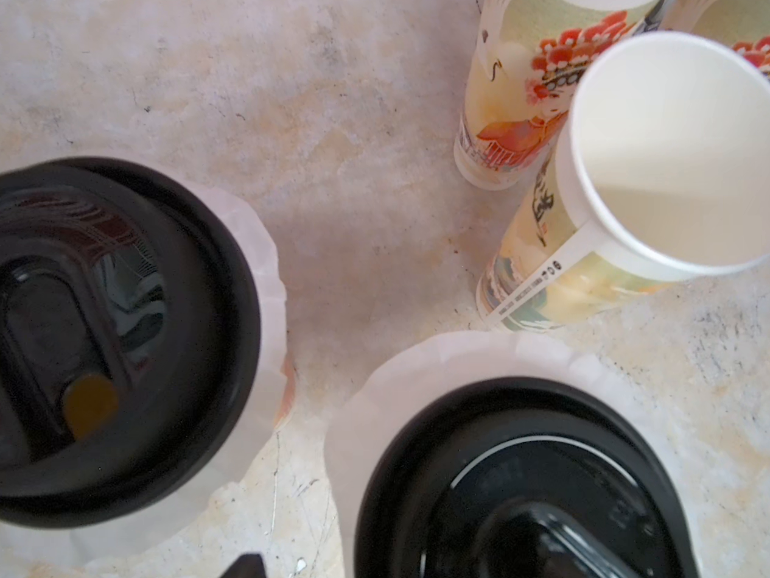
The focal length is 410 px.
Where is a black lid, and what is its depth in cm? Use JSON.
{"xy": [69, 327], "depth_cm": 9.6}
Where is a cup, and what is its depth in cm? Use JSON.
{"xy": [690, 147], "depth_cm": 17.9}
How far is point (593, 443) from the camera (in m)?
0.102
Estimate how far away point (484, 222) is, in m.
0.319
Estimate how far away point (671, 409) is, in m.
0.303
